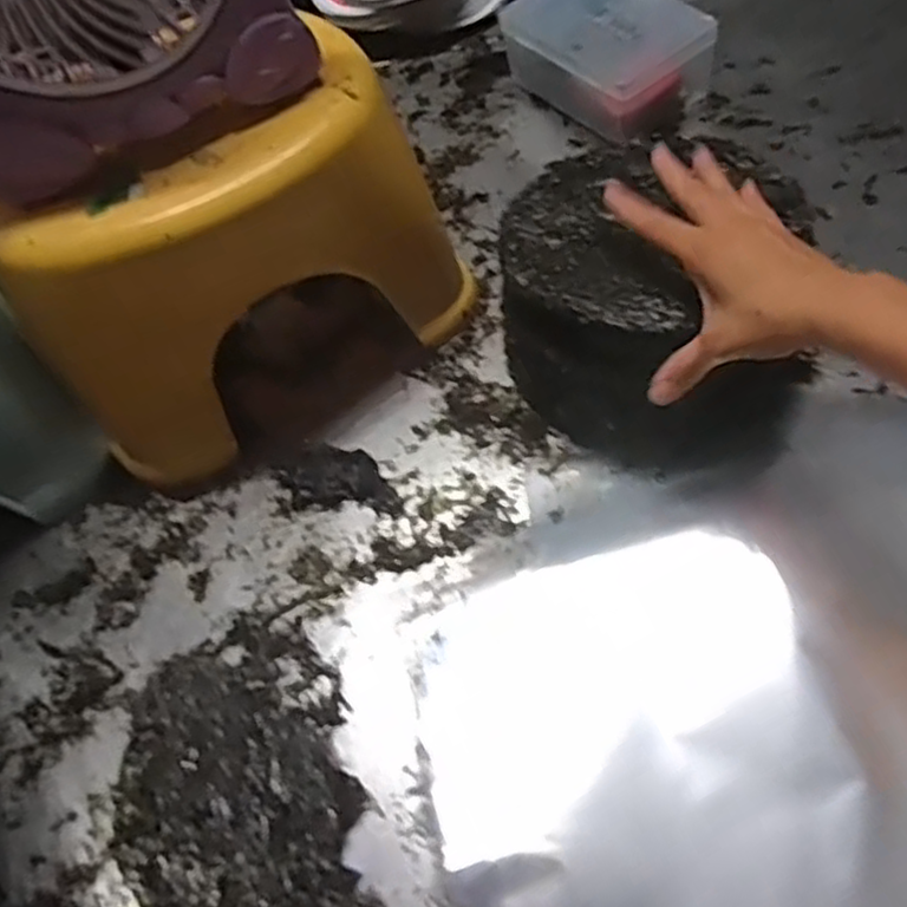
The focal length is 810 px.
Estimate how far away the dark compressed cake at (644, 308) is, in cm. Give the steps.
Endpoints: (644, 148), (644, 472)
Actual size ≈ 22.7 cm
Size in pixels = 472 - 148 = 324 px
Distance = focal length * actual size / size in pixels = 810 * 22.7 / 324 = 56.8 cm
